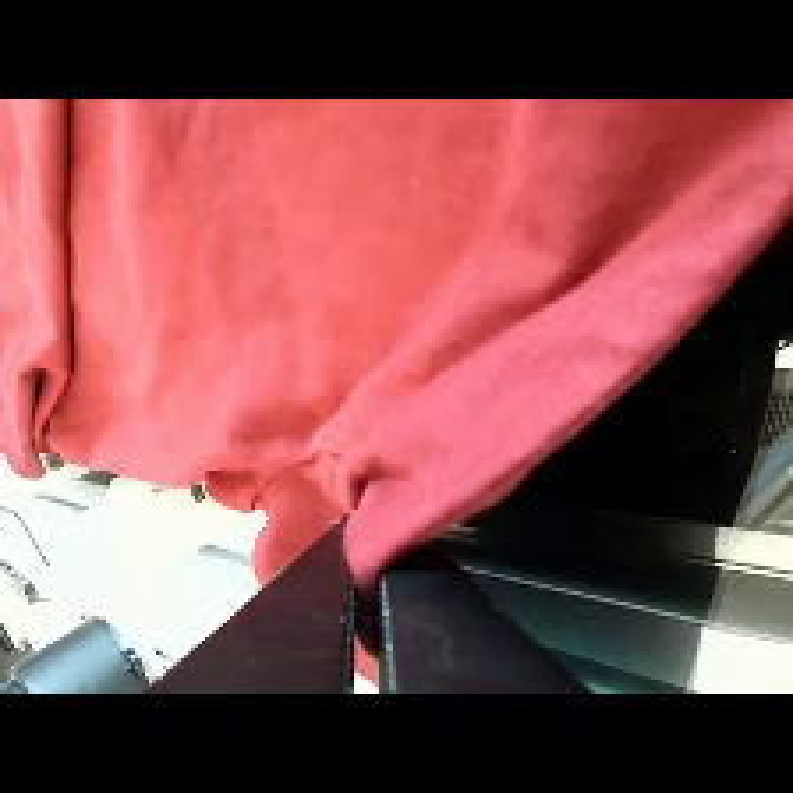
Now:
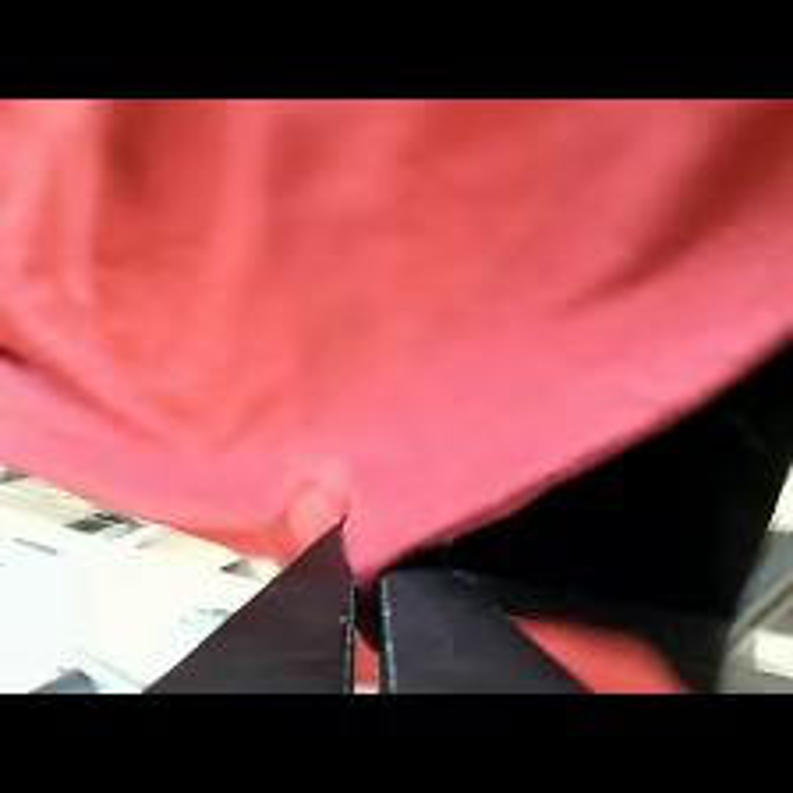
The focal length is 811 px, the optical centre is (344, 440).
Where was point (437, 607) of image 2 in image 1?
on the gripper
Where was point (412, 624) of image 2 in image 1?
on the gripper
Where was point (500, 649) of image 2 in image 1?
on the gripper
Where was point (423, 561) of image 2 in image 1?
on the gripper
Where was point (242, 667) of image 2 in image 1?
on the gripper
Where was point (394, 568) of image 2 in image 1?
on the gripper
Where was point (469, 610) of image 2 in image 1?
on the gripper
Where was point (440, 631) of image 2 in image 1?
on the gripper
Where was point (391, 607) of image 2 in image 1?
on the gripper
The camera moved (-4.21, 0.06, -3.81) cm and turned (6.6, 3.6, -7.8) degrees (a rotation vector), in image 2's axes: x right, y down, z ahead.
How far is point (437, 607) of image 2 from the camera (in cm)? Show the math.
Match in image 1: it moves with the camera, so can't triangulate
Depth ≈ 12.4 cm
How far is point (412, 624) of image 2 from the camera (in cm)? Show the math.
Match in image 1: it moves with the camera, so can't triangulate
Depth ≈ 11.9 cm
